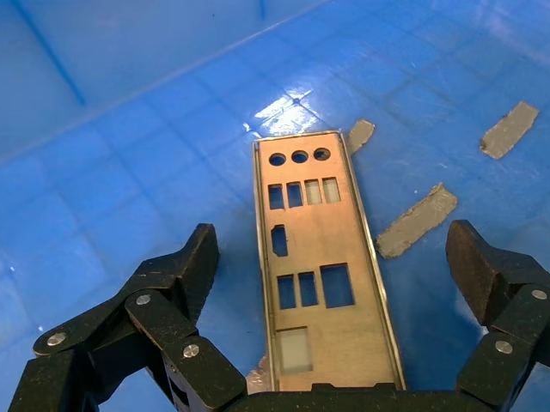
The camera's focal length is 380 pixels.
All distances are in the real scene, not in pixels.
Input: Tell me the distance between the point at (349, 311) and the point at (196, 370).
Output: 7.5 cm
Input: Of the two, the point at (219, 161) and the point at (455, 282), which one is farther back?
Output: the point at (219, 161)
Input: Tell me how far into the scene the point at (320, 81) sits, measured from the camera.
Output: 20.6 cm
Input: Which is farther from the spot the photo was taken from, the point at (349, 311) or the point at (87, 202)?
Output: the point at (87, 202)
Input: In this picture, how far from the camera is the point at (196, 370)?
Output: 8.1 cm
Input: what depth is the point at (212, 165) at
Output: 18.3 cm
Input: Give me the direct distance from the point at (212, 165) to the point at (219, 161).
Output: 0.4 cm
Input: What's the spatial distance between the point at (320, 81) and the point at (87, 202)?
Output: 13.3 cm
